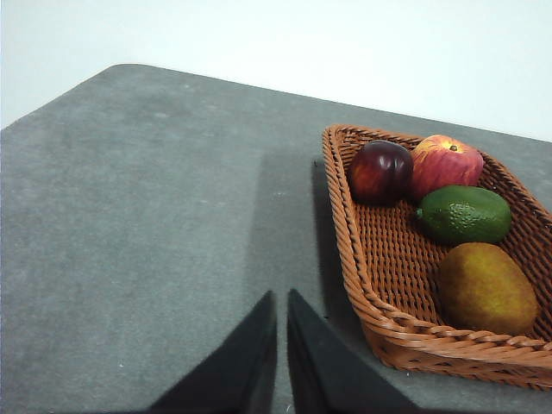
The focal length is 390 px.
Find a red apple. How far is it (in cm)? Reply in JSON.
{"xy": [445, 161], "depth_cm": 37.1}
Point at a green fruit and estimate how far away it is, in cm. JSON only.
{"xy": [457, 215], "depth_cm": 33.4}
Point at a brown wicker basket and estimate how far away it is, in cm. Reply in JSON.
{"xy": [390, 263], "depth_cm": 32.3}
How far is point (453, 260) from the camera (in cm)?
27.8
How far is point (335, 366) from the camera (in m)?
0.079
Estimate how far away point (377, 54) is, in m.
0.663
